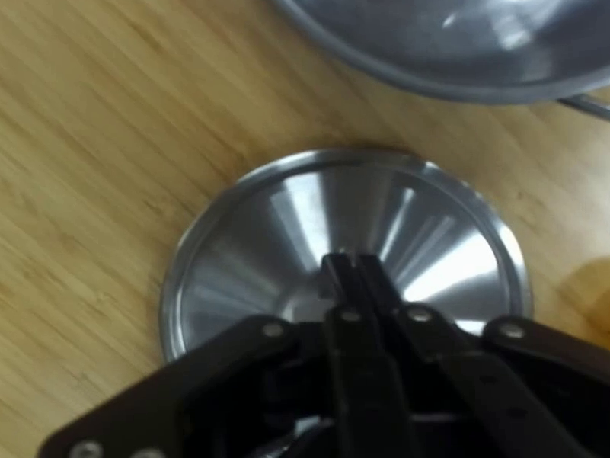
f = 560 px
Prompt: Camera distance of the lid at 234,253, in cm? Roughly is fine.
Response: approximately 18 centimeters

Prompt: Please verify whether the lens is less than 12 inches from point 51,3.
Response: yes

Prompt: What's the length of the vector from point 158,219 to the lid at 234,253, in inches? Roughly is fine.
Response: approximately 1 inch

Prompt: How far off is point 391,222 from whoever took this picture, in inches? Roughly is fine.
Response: approximately 7 inches

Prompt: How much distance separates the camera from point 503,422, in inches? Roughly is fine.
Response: approximately 4 inches

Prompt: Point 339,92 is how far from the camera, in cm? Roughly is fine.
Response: approximately 17 centimeters

